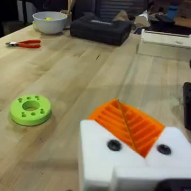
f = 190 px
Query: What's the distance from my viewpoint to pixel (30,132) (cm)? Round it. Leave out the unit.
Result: 37
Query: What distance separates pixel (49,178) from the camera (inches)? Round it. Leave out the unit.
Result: 12
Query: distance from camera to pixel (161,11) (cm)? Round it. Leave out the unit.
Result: 185
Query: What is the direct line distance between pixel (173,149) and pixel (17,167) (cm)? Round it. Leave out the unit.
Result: 27
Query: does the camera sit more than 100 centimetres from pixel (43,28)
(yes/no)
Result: no
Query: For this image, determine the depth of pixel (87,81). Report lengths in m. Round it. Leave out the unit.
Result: 0.56
